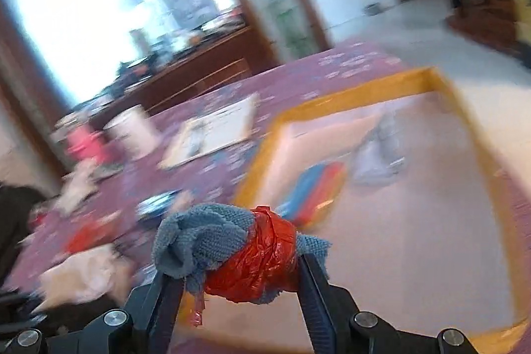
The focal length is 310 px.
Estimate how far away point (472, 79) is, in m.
1.483
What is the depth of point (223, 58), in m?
1.235
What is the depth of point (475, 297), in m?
0.136
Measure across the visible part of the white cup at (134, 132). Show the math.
Actual span: about 8.7 cm
Edges: (121, 143), (150, 120)
Span in pixels = sqrt((150 - 121)^2 + (143 - 120)^2) = 37 px
